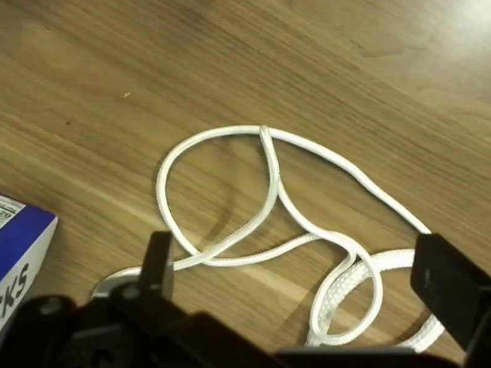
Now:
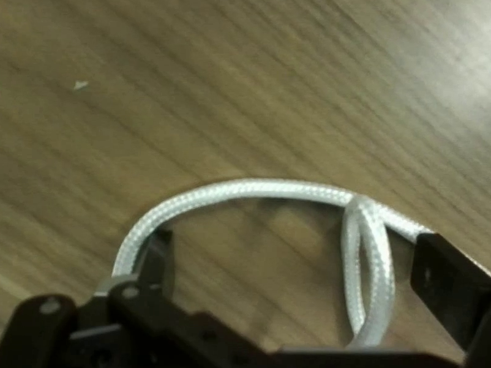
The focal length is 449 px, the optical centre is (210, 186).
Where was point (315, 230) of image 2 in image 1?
[251, 149]
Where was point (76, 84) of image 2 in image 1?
[124, 94]
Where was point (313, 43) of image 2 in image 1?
[232, 58]
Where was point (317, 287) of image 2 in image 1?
[258, 178]
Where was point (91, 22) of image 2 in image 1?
[128, 65]
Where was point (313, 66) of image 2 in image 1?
[234, 68]
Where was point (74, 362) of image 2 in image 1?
on the gripper
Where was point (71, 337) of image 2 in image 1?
on the gripper
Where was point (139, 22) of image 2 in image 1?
[150, 62]
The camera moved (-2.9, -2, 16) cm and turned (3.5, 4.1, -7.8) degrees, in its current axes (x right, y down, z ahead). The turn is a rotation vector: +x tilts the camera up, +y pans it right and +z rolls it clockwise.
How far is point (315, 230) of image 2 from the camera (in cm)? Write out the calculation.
In image 1: (251, 149)
Lens distortion: small
Corrected for the turn = (251, 149) rotated by (-3.5, -4.1, 7.8) degrees = (222, 180)
Disparity in x = 222 - 315 = -93 px
Pixels from centre = 222 - 210 = 12 px
Depth = (focal length · move right - pixels from centre · move ahead) / disparity = (449 · (-2.9) - 12 · 16) / (-93) = (-1302.1 - 192) / (-93) = -1494.1 / (-93) = 16.1 cm
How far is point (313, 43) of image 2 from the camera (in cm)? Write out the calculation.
In image 1: (232, 58)
Lens distortion: small
Corrected for the turn = (232, 58) rotated by (-3.5, -4.1, 7.8) degrees = (215, 89)
Disparity in x = 215 - 313 = -98 px
Pixels from centre = 215 - 210 = 5 px
Depth = (focal length · move right - pixels from centre · move ahead) / disparity = (449 · (-2.9) - 5 · 16) / (-98) = (-1302.1 - 80) / (-98) = -1382.1 / (-98) = 14.1 cm
